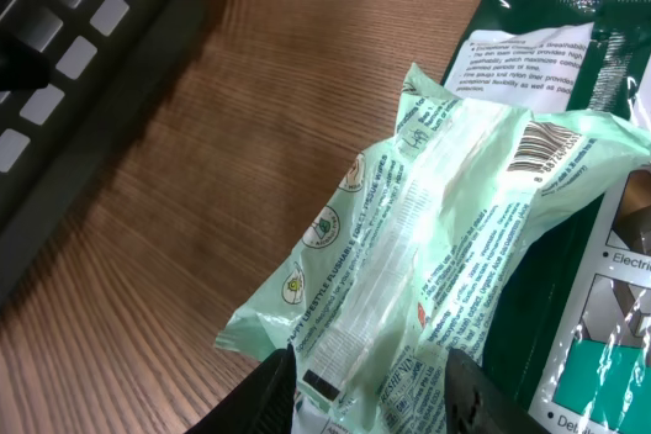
Of the green package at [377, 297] or the barcode, which would a left-moving sweep hit last?
the green package

If this photo were rotated 180 degrees, which would then sit nearer the top edge, the green package or the barcode?
the green package

With pixel columns counted from the left edge, is the centre column minus the barcode's column positive or negative?
negative

